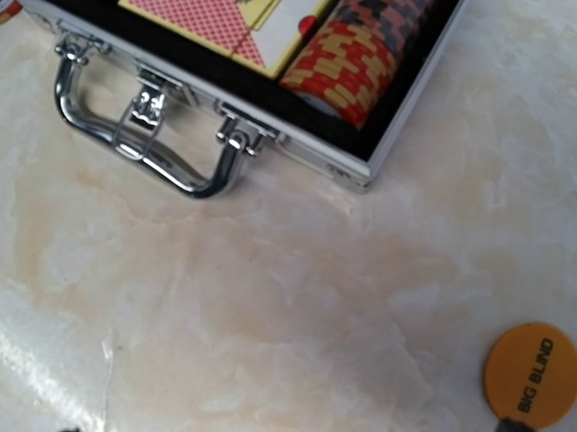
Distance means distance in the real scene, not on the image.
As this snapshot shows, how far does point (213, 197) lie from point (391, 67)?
0.097 meters

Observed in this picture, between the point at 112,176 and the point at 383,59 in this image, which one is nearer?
the point at 383,59

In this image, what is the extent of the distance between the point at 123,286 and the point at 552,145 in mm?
220

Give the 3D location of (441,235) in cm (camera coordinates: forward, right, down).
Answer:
(20.4, 7.2, 0.9)

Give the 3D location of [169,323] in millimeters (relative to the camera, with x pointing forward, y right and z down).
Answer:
(197, -51, 47)

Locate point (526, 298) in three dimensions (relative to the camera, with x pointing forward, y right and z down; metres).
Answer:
(0.196, 0.112, 0.038)

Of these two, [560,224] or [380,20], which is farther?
[560,224]

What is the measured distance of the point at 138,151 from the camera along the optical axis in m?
0.202

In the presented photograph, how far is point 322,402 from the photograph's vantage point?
0.620ft

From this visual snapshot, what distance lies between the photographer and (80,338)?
0.196 metres

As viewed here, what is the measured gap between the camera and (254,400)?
190 millimetres

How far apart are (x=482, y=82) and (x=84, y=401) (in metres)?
0.248

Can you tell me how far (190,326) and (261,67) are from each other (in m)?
0.118

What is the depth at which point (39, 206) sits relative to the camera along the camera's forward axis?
210mm

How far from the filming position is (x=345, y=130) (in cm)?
18.1

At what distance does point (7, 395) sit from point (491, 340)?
22.7cm

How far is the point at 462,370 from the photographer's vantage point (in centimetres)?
19.0

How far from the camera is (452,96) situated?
0.218m

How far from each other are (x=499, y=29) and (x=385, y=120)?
0.108 m

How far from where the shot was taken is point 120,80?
223mm
